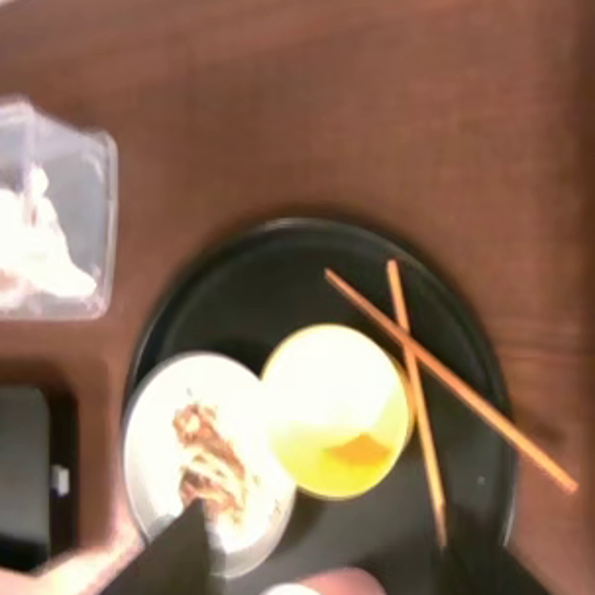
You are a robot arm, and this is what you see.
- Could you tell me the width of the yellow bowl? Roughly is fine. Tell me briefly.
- 11 centimetres, roughly.
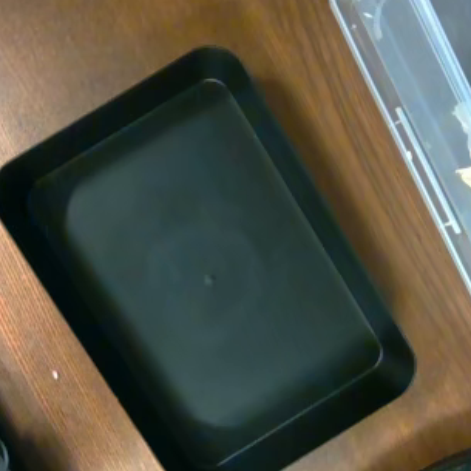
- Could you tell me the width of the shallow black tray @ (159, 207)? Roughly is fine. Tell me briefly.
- 20 centimetres, roughly.
